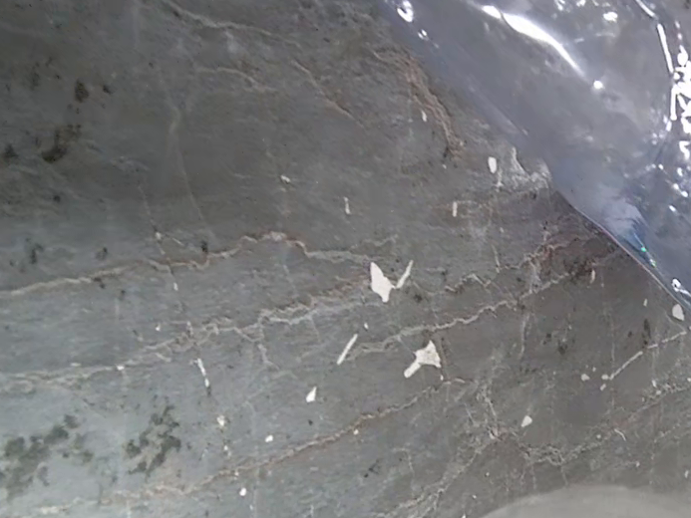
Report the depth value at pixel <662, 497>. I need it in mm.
248 mm.
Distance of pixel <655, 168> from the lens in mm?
It's roughly 139 mm from the lens.
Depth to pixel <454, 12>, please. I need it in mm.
I'd say 124 mm.
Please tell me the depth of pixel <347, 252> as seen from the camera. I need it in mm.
Roughly 168 mm.
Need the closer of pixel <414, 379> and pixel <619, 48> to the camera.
Pixel <619, 48> is nearer the lens.
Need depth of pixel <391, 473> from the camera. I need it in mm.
About 184 mm.
